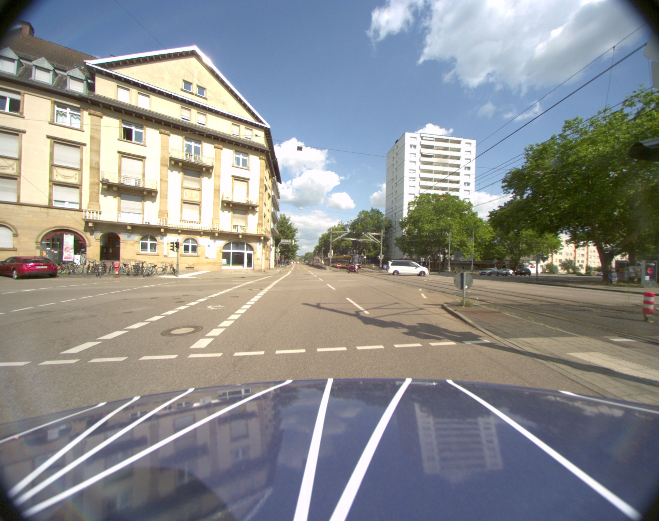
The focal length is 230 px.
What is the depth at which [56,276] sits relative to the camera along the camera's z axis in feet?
53.7

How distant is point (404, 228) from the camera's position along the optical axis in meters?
66.0

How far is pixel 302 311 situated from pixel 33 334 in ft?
20.8

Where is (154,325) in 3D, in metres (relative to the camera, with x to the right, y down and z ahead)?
(-4.57, 1.61, 6.00)

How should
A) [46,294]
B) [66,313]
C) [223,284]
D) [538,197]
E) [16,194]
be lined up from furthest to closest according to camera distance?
[538,197] > [16,194] > [223,284] > [46,294] > [66,313]

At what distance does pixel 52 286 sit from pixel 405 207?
258ft

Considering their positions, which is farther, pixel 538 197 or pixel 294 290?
pixel 538 197

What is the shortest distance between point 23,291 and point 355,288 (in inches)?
654

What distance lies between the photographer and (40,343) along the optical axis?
4703 mm

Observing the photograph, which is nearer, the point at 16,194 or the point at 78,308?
the point at 78,308

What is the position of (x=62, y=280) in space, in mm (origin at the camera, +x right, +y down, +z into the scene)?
(-18491, 1226, 15939)

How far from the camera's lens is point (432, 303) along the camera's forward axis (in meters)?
9.70

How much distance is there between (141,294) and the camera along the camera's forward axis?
1086cm

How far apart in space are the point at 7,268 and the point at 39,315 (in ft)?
49.3

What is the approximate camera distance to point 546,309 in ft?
28.8

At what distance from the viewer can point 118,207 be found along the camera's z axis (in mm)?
22056

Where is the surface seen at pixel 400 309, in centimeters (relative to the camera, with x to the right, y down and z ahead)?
(251, 167, 836)

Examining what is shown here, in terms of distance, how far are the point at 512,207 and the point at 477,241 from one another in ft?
143

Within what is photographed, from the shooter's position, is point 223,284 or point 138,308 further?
point 223,284

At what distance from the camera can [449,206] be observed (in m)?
57.6

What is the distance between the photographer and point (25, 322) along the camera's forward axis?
20.6ft

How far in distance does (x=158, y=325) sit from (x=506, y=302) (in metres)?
13.2

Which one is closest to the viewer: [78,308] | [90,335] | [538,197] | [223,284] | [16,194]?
[90,335]
